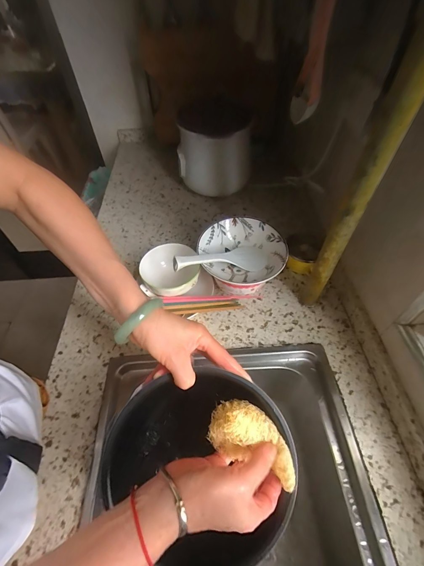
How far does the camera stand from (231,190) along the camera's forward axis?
0.808m

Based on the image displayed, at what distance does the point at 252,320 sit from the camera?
0.560m

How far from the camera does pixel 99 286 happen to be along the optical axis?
0.314m

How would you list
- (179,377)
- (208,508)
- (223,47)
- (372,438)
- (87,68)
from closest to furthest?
1. (208,508)
2. (179,377)
3. (372,438)
4. (223,47)
5. (87,68)

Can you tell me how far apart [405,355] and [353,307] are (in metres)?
0.129

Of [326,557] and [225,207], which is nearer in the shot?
[326,557]

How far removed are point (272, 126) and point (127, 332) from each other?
75.5 centimetres

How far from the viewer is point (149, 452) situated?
379mm

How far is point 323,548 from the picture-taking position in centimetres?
45.9

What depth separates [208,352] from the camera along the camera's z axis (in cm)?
31.6

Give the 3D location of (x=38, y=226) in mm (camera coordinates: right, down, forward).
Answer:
(-205, -67, 324)

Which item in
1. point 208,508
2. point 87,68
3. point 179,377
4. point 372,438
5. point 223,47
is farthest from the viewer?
point 87,68

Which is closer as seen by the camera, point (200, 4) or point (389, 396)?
point (389, 396)

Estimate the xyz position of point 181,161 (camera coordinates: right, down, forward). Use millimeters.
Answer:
(-84, -339, 767)

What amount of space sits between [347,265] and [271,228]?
0.569 feet

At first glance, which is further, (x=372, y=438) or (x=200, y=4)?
(x=200, y=4)

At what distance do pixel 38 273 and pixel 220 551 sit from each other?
5.967ft

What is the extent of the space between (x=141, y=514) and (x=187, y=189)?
0.788 m

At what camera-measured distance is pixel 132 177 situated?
3.006 feet

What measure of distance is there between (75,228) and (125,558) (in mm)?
299

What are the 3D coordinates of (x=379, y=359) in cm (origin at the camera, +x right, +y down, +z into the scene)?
(28.5, 13.0, 46.7)

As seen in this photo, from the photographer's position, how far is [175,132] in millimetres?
850

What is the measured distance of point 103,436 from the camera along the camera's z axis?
0.435 m
